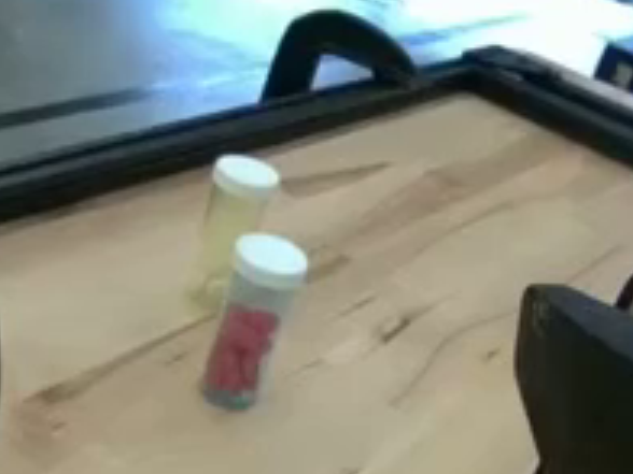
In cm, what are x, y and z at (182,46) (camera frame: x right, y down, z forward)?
(-39.3, -55.2, 297.8)

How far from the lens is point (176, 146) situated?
545 mm

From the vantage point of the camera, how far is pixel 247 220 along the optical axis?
1.412ft

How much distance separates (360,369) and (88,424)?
0.127 meters

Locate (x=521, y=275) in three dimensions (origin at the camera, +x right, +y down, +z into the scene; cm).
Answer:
(10.2, 1.9, 56.1)

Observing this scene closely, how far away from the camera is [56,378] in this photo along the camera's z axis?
14.66 inches

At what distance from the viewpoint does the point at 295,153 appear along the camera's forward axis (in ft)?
2.008

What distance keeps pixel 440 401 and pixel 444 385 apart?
1.2 cm

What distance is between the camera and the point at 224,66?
114.13 inches

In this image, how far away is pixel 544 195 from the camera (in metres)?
0.668

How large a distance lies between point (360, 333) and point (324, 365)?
3.4 cm

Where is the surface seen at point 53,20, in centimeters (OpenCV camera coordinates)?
(-76.0, -62.2, 290.7)

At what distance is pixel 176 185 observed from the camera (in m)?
0.532

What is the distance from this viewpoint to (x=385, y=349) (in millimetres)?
459

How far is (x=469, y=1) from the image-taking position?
3997 mm
